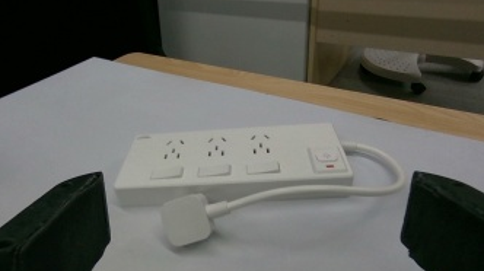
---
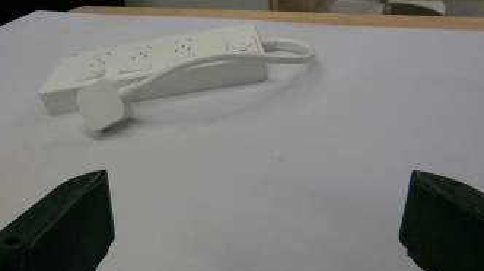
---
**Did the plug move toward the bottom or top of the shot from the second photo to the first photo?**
Bottom.

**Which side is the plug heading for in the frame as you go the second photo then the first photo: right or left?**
Right.

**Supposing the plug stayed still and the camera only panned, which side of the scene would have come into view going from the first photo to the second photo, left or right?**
Right.

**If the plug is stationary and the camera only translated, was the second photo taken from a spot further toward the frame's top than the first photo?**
No.

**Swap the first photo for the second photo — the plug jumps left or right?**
Left.

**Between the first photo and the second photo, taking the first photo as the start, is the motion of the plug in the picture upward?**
Yes.

